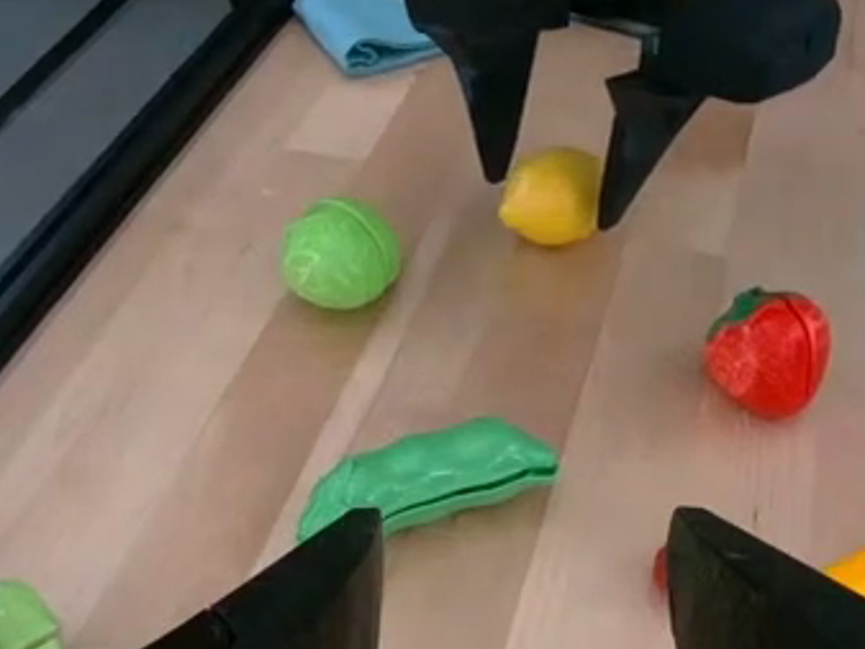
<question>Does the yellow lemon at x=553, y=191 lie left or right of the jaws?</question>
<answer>The yellow lemon at x=553, y=191? right.</answer>
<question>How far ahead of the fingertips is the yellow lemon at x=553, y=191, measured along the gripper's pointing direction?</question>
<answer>About 27.8 cm along the axis.</answer>
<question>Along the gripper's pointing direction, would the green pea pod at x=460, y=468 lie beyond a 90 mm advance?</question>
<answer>Yes</answer>
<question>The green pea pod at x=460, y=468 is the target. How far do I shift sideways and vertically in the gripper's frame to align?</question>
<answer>You'd move 0.9 cm to the left and 6.6 cm down.</answer>
